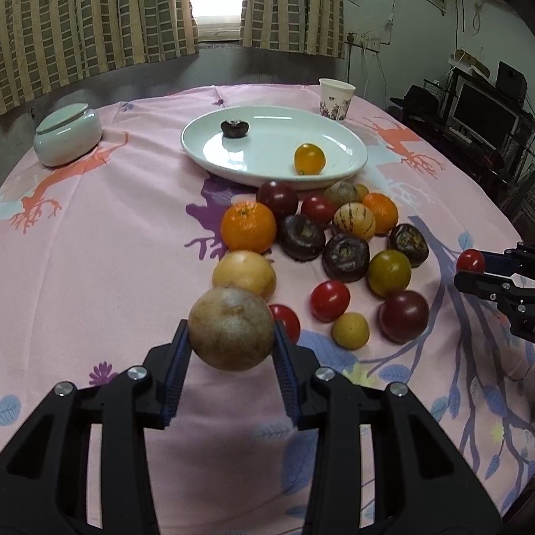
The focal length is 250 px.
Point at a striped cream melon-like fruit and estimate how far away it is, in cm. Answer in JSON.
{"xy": [353, 222], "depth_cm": 19.7}
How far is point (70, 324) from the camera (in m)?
0.174
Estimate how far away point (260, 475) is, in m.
0.109
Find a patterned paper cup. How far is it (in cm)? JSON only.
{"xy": [336, 98], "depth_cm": 36.7}
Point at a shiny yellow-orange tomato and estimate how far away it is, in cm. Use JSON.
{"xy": [309, 158], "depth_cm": 25.9}
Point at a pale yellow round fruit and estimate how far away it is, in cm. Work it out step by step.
Location: (244, 273)
Opposite edges: (216, 266), (276, 279)
Apparent span = √((276 - 216)² + (279 - 266)²) = 61 px
Real span ≈ 4.4 cm
Depth = focal length × real span / apparent span = 250 × 4.4 / 61 = 18.0 cm
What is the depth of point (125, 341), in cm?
16.9
